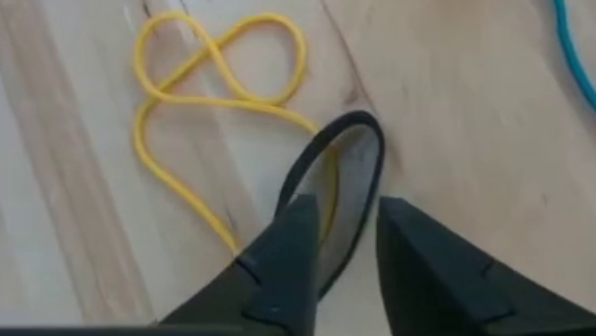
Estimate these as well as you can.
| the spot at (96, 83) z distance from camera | 17.4 cm. |
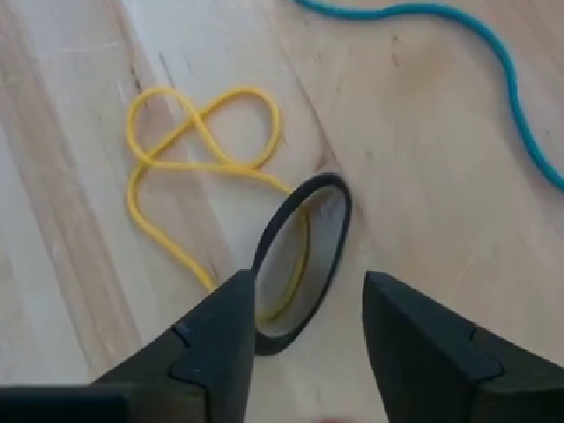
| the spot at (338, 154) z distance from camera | 14.4 cm. |
